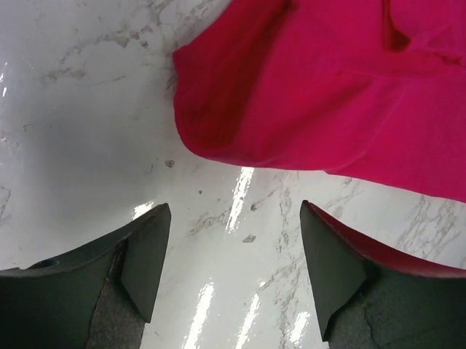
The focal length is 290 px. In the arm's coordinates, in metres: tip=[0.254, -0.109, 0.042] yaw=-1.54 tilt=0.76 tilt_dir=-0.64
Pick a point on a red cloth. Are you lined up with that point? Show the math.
Red cloth: pixel (344, 87)
Spot straight below the gripper: (207, 191)
Offset right in the image ~ 0.091 m
Offset up in the image ~ 0.061 m
Image right, in the arm's axes = (cos(yaw), sin(yaw)) = (cos(-1.54), sin(-1.54)) = (0.031, -1.000)
Image up, in the arm's axes = (-sin(yaw), cos(yaw)) = (1.000, 0.031)
Move = offset right * image right + offset up * image up = 0.091 * (0.031, -1.000) + 0.061 * (1.000, 0.031) = (0.064, -0.089) m
Target = tip + move = (0.254, -0.109) + (0.064, -0.089) = (0.318, -0.198) m
Length of the move = sqrt(0.064**2 + (-0.089)**2) = 0.110 m
Lined up (within 0.02 m)? 0.110 >= 0.02, so no
